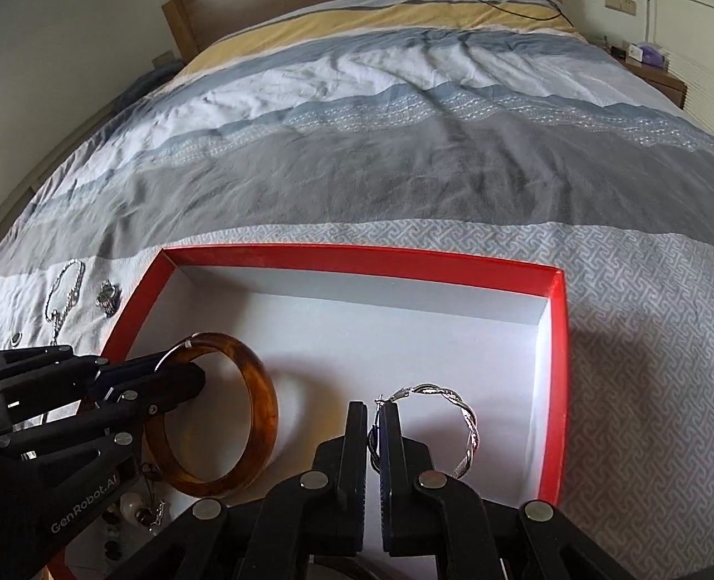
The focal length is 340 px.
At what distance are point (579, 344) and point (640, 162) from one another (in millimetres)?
203

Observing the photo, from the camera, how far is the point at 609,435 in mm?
97

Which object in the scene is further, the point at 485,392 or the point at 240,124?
the point at 240,124

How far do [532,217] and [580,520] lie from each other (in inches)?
6.06

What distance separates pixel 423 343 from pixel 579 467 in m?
0.083

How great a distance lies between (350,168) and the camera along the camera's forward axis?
24.4 centimetres

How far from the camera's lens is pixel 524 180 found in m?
0.194

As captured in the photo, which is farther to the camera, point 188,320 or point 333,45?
point 333,45

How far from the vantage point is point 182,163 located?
36.4cm

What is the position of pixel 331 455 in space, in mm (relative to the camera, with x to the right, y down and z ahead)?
(-8, 46, 88)

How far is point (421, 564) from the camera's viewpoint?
3.57 inches

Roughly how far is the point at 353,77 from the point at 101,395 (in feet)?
1.635

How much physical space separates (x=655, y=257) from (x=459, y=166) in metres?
0.140

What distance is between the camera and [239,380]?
0.153 m

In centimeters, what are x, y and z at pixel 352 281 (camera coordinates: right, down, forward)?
(-0.2, -0.4, 15.1)

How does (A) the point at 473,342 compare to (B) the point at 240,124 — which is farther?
(B) the point at 240,124

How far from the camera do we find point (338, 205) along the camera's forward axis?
0.215 m

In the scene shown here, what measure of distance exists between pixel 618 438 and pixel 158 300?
0.235 meters

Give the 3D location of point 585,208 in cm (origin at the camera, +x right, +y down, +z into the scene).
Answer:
(13.4, -5.2, 16.8)

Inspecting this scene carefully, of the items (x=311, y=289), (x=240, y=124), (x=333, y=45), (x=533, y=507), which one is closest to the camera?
(x=533, y=507)

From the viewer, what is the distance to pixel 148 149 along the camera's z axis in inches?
19.00

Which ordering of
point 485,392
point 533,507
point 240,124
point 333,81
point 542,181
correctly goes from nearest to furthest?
1. point 533,507
2. point 485,392
3. point 542,181
4. point 240,124
5. point 333,81

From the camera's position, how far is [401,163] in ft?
0.767
